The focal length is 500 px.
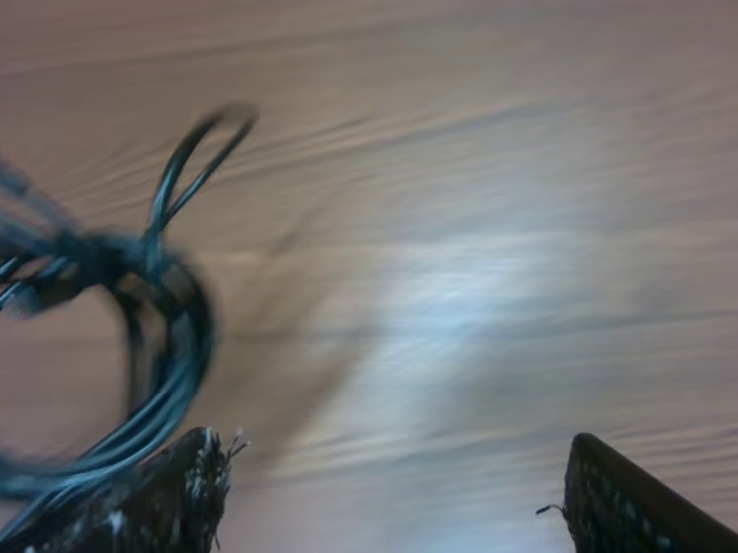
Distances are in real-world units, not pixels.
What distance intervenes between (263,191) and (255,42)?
152 millimetres

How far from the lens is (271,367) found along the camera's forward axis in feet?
1.491

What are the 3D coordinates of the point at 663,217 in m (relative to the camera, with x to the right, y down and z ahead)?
(0.248, -0.050, 0.401)

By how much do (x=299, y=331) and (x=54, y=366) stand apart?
247mm

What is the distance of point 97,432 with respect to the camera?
48.1cm

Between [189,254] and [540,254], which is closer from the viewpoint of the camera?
[540,254]

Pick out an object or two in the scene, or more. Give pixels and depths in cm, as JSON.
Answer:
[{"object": "blurred coil", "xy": [85, 346], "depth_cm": 49.4}]

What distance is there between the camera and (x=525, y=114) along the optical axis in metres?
0.434

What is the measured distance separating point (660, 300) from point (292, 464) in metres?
0.342

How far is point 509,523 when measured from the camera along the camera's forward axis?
1.309 feet

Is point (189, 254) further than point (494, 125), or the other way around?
point (189, 254)

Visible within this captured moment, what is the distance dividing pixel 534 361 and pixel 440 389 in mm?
82

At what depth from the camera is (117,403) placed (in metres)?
0.480

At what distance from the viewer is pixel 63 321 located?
1.643 ft

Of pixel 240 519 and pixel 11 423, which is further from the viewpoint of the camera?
pixel 11 423

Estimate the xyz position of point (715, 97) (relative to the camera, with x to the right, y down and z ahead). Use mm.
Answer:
(297, -153, 403)

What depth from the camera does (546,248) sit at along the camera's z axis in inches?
16.43

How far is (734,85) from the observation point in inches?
15.78
